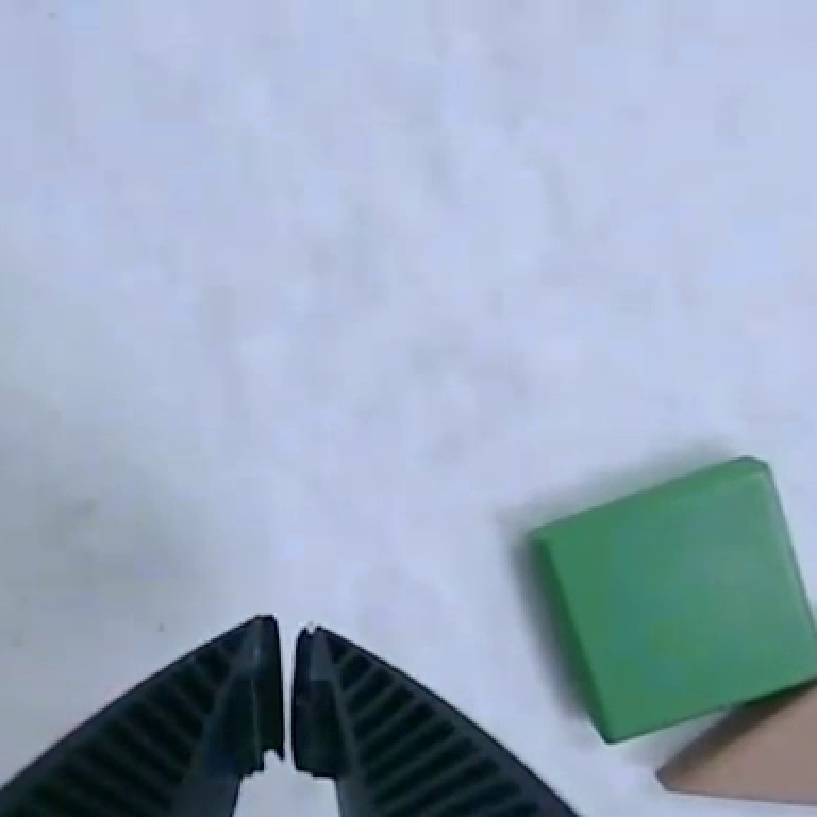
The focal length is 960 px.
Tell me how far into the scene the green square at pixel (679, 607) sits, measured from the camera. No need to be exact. 15 centimeters
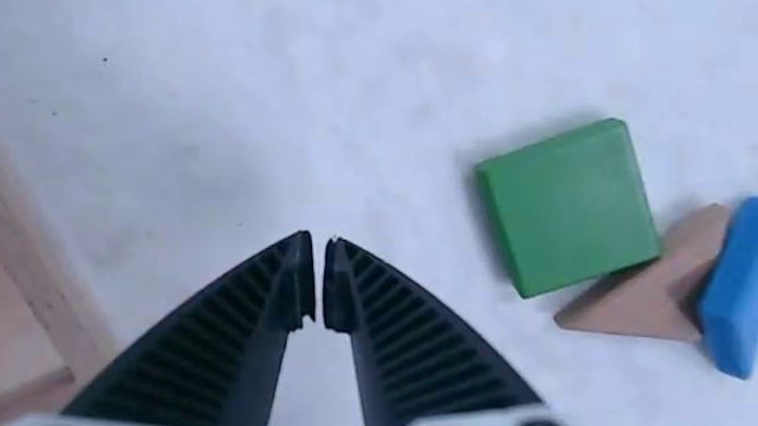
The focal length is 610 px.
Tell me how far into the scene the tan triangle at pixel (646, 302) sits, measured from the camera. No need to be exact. 16 centimeters
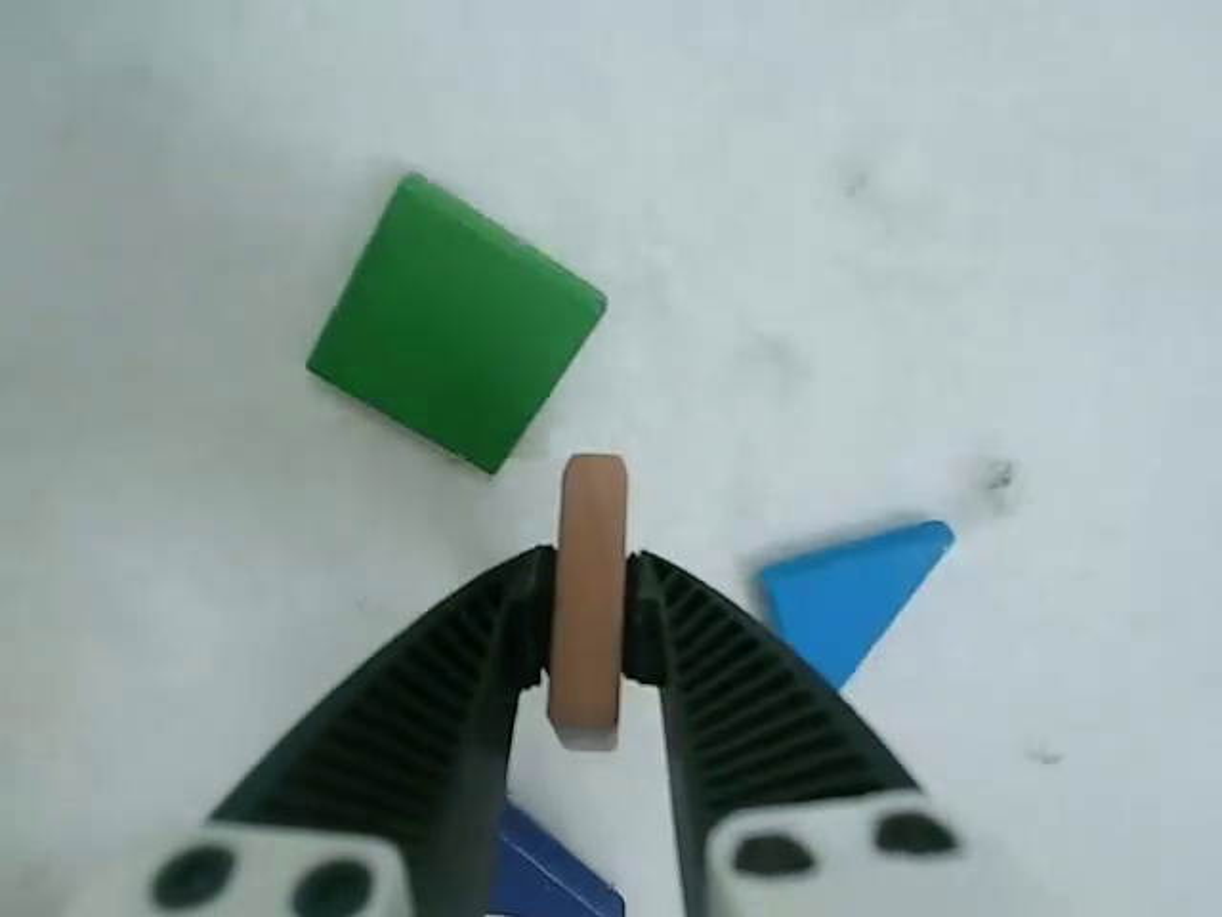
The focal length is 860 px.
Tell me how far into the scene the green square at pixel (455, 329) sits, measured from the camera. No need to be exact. 13 centimeters
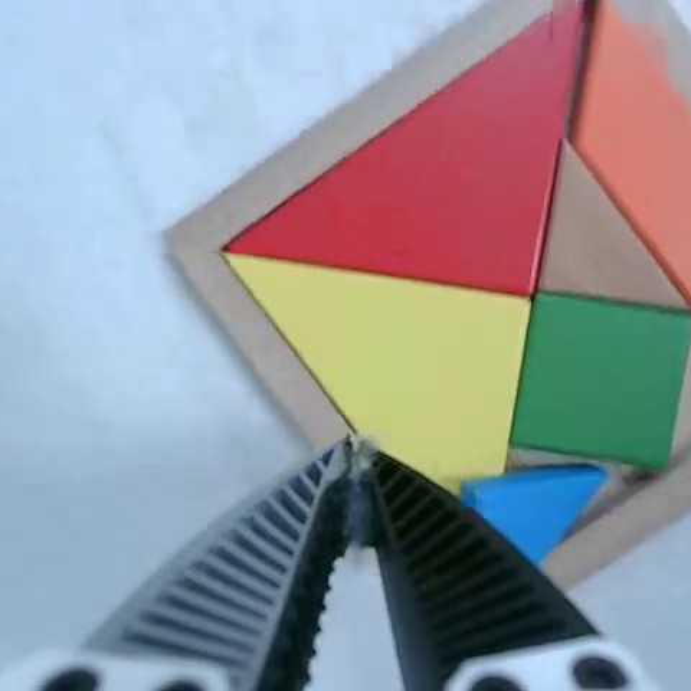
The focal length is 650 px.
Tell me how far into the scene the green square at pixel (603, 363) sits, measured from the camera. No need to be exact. 13 centimeters
